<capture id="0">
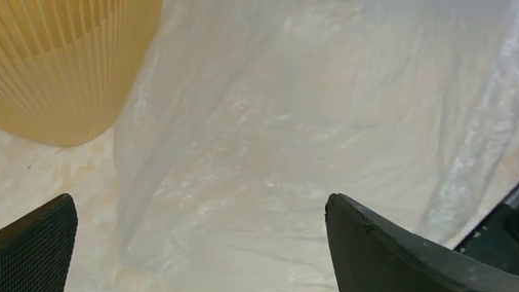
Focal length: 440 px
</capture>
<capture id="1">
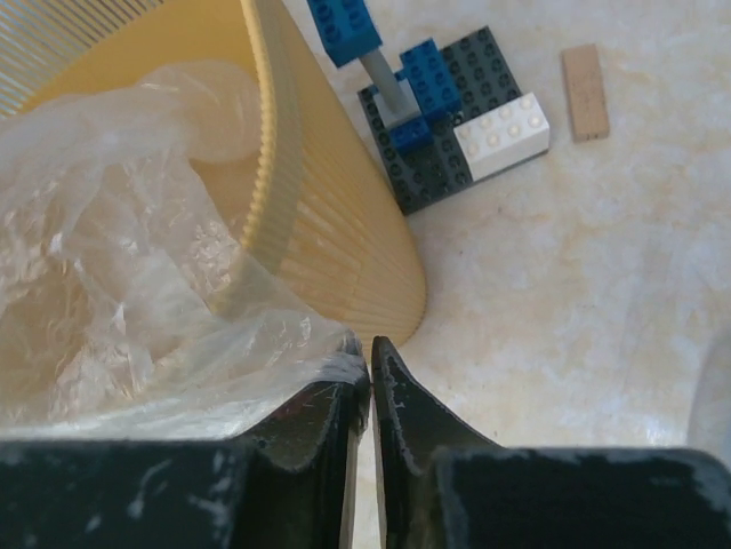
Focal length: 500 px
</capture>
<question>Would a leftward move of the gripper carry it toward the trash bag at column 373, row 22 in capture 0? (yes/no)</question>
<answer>no</answer>
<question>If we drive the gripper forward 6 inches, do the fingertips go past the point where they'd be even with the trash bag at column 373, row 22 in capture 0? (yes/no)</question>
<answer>no</answer>
